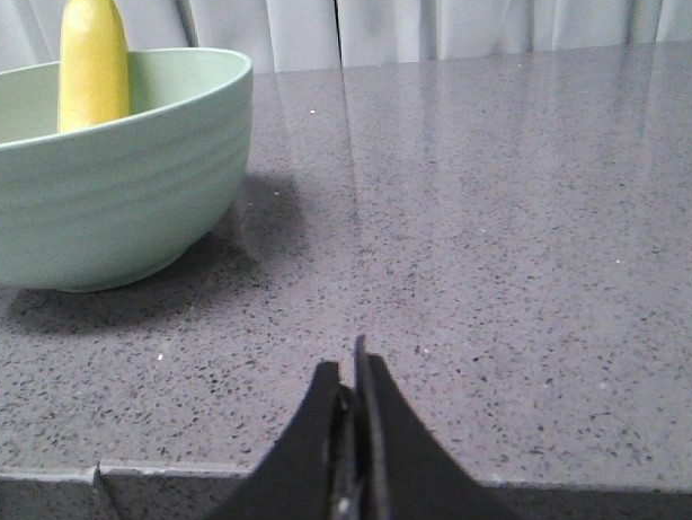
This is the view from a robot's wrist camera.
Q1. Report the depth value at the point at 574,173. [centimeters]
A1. 37.1 centimeters

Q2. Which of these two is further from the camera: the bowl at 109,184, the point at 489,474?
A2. the bowl at 109,184

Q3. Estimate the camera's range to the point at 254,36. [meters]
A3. 0.735 meters

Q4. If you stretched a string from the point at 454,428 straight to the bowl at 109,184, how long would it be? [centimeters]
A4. 16.4 centimeters

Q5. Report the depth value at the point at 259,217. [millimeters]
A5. 358 millimeters

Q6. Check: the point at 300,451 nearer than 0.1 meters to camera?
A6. yes

